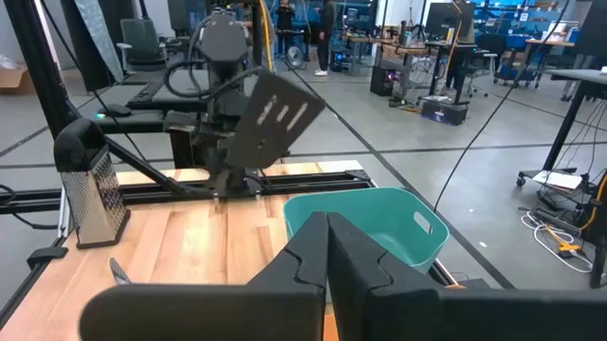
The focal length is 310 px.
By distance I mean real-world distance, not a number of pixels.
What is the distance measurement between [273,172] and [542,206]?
2.47 meters

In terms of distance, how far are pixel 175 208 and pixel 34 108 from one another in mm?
4697

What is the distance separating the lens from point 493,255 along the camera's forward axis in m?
1.90

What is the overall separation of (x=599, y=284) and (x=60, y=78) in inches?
99.72

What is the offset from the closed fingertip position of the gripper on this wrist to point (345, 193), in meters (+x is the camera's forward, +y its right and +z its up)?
(0.516, 0.082, -0.025)

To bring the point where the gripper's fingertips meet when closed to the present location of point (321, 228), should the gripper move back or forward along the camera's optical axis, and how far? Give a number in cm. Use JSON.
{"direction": "back", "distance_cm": 2.1}

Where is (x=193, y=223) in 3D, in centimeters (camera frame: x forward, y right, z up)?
(70.9, -24.6, -11.8)

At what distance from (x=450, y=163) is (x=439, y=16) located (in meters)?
2.45

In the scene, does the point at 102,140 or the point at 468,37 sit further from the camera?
the point at 468,37

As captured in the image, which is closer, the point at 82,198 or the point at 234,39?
the point at 234,39

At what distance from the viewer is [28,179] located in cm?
244.7

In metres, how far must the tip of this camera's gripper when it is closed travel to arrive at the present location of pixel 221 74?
0.41

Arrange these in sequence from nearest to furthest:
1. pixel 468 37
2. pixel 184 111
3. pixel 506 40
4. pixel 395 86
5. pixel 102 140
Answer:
pixel 102 140, pixel 184 111, pixel 468 37, pixel 395 86, pixel 506 40

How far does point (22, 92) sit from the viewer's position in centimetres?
452.6

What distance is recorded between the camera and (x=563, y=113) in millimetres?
4688

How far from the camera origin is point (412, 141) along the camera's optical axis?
3.55 m

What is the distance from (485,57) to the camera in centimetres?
504.7

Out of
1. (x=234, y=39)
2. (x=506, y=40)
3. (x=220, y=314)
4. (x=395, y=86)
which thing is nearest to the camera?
(x=220, y=314)

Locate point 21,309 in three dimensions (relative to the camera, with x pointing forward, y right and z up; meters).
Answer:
(0.492, -0.451, -0.222)

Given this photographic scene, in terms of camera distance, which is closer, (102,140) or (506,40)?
(102,140)

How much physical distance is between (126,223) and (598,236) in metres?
2.61

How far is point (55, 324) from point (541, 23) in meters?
7.69

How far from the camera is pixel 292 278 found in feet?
0.20

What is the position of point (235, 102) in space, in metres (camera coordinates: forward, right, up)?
(0.470, -0.099, 0.107)

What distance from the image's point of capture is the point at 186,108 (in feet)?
3.73

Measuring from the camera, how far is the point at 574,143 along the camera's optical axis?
342.5 cm

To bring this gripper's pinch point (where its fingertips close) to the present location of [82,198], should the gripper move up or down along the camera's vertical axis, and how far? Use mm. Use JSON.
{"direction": "down", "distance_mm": 32}
